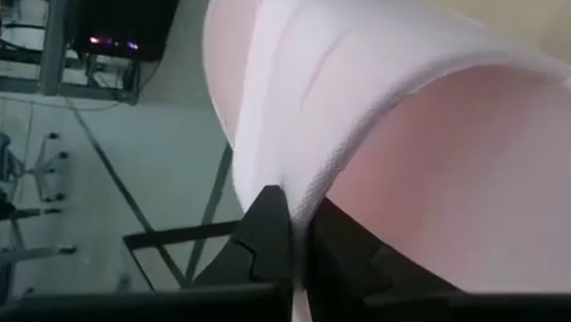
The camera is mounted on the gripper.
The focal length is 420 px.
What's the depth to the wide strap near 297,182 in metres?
0.101
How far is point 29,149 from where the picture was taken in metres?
3.780
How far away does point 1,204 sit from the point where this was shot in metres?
3.205
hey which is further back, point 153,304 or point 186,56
point 186,56
